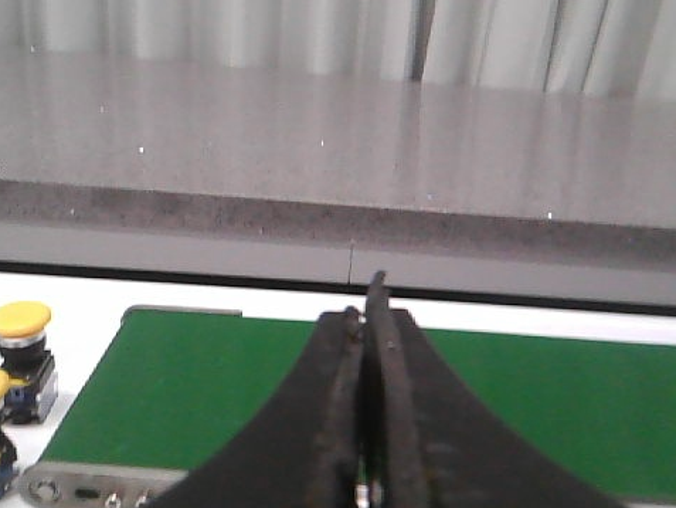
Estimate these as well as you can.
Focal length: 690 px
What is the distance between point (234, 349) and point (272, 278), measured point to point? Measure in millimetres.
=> The distance is about 221 millimetres.
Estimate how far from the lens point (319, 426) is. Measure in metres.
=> 0.079 metres or so.
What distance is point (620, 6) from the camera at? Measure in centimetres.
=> That's 110.6 centimetres.
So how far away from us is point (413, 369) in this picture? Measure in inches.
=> 3.6 inches or so.
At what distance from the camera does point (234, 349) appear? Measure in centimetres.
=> I'd say 45.2 centimetres.
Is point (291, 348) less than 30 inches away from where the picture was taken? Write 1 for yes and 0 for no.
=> 1
